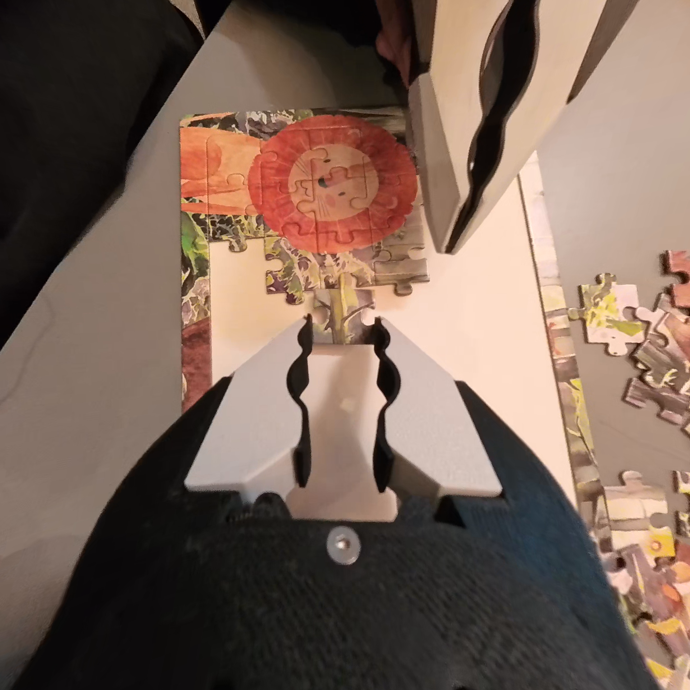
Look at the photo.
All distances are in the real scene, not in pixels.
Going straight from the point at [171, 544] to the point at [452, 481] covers 6 cm.
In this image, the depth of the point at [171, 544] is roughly 5 cm.
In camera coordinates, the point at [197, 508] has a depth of 6 cm.
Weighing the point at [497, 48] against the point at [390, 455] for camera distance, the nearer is the point at [390, 455].
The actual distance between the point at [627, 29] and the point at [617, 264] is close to 17 cm.
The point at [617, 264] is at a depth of 17 cm.
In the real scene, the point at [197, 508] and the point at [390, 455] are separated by 4 cm, point to point.
